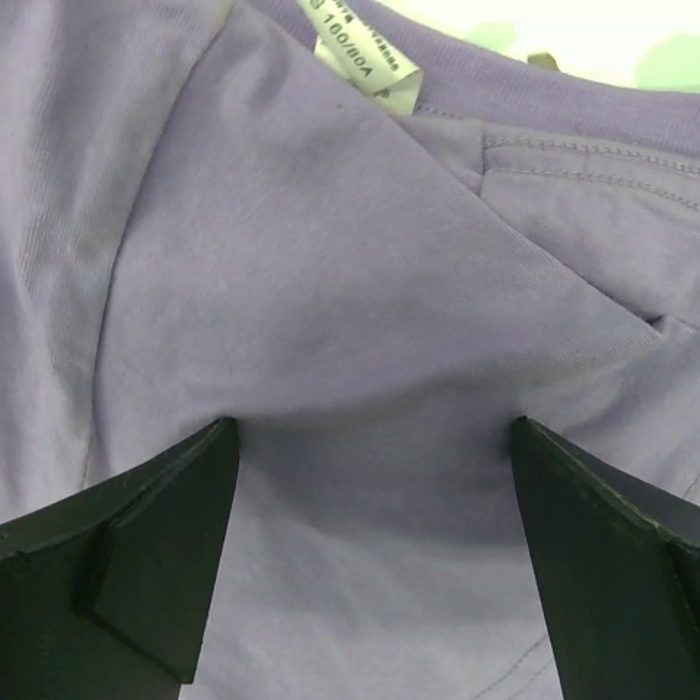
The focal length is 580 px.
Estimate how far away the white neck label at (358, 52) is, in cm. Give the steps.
Physical span ~ 1.2 cm
Edges: (340, 74), (375, 33)
Span in pixels = sqrt((375 - 340)**2 + (74 - 33)**2) = 54 px
Depth = focal length * physical span / span in pixels = 580 * 1.2 / 54 = 12.9 cm
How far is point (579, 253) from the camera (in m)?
0.133
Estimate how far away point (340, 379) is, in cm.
14.1
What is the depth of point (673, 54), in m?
0.130
